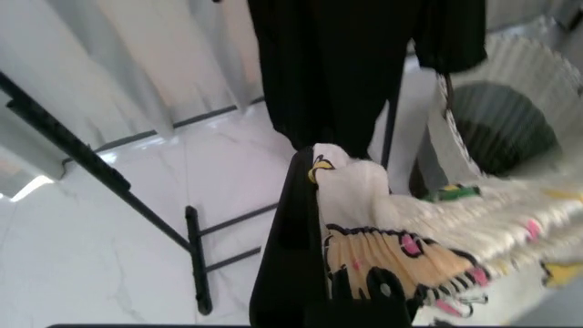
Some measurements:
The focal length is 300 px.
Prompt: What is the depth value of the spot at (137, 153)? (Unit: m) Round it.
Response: Close to 1.4m.

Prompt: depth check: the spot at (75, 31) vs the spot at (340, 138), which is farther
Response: the spot at (75, 31)

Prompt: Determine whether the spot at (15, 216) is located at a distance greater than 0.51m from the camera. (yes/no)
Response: yes

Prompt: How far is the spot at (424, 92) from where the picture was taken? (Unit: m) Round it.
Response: Looks like 1.3m.

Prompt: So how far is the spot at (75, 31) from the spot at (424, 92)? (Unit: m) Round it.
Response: Straight line: 1.4m.

